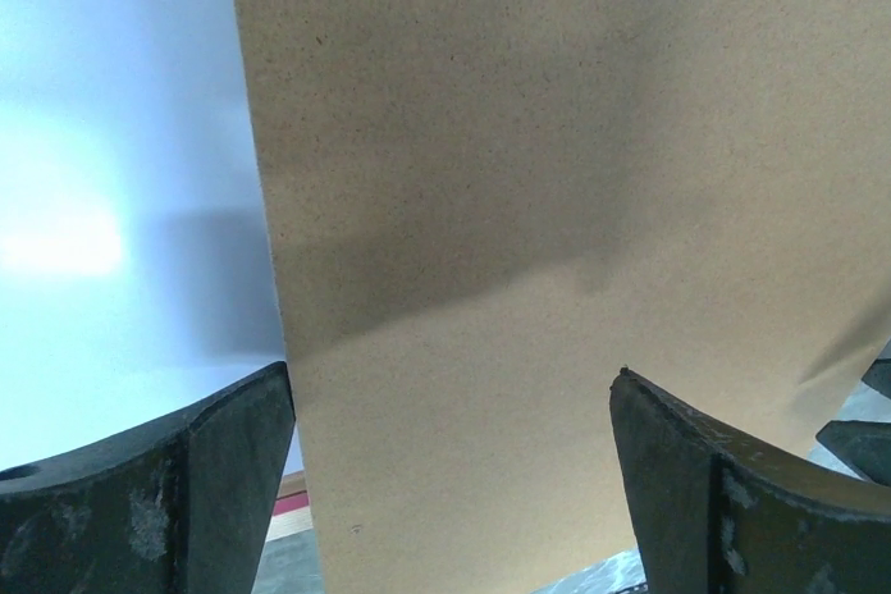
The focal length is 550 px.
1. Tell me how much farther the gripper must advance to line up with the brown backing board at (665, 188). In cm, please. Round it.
About 5 centimetres.
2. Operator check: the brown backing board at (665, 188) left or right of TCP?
Right.
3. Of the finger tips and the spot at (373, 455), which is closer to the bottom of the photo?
The spot at (373, 455).
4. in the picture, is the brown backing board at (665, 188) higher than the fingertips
Yes.
